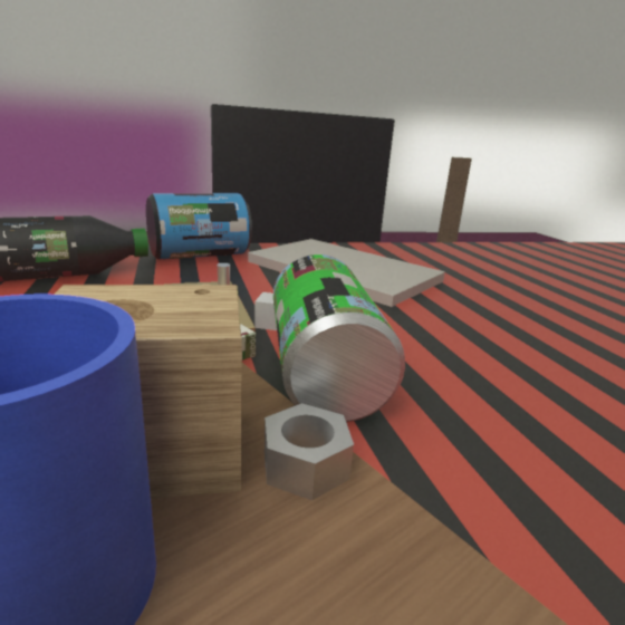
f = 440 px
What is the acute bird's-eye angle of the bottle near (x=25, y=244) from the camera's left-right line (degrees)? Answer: 28
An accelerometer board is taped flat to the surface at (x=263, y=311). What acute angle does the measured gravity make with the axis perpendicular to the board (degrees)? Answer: 90
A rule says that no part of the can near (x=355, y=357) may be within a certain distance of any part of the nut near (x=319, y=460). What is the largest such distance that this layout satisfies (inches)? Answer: 0.3
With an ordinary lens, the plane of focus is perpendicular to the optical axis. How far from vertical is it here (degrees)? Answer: 22
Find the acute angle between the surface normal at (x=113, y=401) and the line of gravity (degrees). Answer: 90
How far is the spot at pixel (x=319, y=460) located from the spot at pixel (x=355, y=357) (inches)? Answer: 2.3
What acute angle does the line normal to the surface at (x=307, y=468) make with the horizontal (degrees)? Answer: 1
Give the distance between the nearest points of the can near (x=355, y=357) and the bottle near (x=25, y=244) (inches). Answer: 7.7
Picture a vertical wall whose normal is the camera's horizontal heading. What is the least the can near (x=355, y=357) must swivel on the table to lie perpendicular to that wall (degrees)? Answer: 9
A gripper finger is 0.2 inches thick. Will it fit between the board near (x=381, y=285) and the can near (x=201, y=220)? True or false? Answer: true
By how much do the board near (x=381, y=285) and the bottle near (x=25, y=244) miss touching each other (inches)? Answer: 4.5
